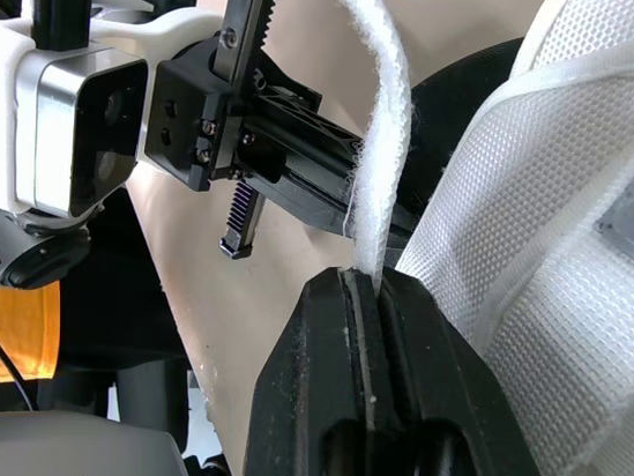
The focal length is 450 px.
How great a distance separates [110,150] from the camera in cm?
13.2

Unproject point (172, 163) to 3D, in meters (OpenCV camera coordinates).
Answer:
(-0.049, -0.026, 0.155)

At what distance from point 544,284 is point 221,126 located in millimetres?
107

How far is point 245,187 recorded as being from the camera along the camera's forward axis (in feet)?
0.619

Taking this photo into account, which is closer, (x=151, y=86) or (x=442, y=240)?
(x=442, y=240)

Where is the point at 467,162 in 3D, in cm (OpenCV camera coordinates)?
(3.8, -1.9, 11.3)

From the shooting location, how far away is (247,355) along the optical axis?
251mm

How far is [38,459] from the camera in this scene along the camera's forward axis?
25.2 centimetres

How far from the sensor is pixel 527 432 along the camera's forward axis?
7.5cm

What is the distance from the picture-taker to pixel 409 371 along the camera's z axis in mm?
62

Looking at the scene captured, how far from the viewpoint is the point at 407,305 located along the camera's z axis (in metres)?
0.075

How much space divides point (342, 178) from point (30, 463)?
9.58 inches

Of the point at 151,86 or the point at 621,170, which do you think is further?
the point at 151,86

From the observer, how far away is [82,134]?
112 mm

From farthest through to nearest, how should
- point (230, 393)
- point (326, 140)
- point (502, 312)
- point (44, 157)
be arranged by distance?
1. point (230, 393)
2. point (326, 140)
3. point (44, 157)
4. point (502, 312)

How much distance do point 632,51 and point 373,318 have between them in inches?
2.94

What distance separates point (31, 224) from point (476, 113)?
0.911 feet
